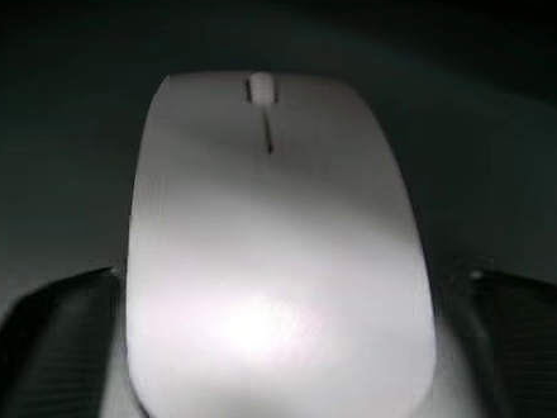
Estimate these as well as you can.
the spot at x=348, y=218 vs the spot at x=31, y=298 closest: The spot at x=31, y=298
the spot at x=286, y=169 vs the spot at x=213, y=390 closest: The spot at x=213, y=390
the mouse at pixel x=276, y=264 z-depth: 9.0 cm
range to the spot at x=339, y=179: 10.6 cm
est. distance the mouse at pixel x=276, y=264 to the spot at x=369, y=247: 1.8 cm
